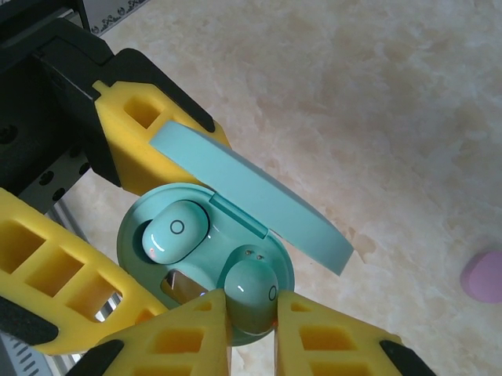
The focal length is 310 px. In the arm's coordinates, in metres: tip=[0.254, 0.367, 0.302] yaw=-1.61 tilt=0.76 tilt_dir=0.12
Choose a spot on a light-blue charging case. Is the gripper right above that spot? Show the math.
Light-blue charging case: pixel (200, 258)
Spot straight below the gripper: (253, 307)
Gap right in the picture: about -0.016 m
Gap up in the picture: about 0.015 m
Picture right, in the arm's axes = (cos(yaw), sin(yaw)) = (cos(-1.61), sin(-1.61)) = (-0.039, -0.999)
Picture up, in the arm's axes = (-sin(yaw), cos(yaw)) = (0.999, -0.039)
Move = gap right * picture right + gap up * picture up = -0.016 * (-0.039, -0.999) + 0.015 * (0.999, -0.039) = (0.016, 0.015) m
Target = tip + move = (0.254, 0.367) + (0.016, 0.015) = (0.270, 0.382) m
Length of the move = sqrt(0.016^2 + 0.015^2) = 0.022 m
Lined up (within 0.02 m)? 0.022 >= 0.02, so no
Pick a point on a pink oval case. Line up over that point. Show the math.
Pink oval case: pixel (484, 276)
Spot straight below the gripper: (253, 307)
Gap right in the picture: about 0.211 m
Gap up in the picture: about 0.015 m
Picture right, in the arm's axes = (cos(yaw), sin(yaw)) = (cos(-1.61), sin(-1.61)) = (-0.039, -0.999)
Picture up, in the arm's axes = (-sin(yaw), cos(yaw)) = (0.999, -0.039)
Move = gap right * picture right + gap up * picture up = 0.211 * (-0.039, -0.999) + 0.015 * (0.999, -0.039) = (0.007, -0.211) m
Target = tip + move = (0.254, 0.367) + (0.007, -0.211) = (0.261, 0.156) m
Length of the move = sqrt(0.007^2 + (-0.211)^2) = 0.211 m
Lined up already (within 0.02 m)? 0.211 >= 0.02, so no
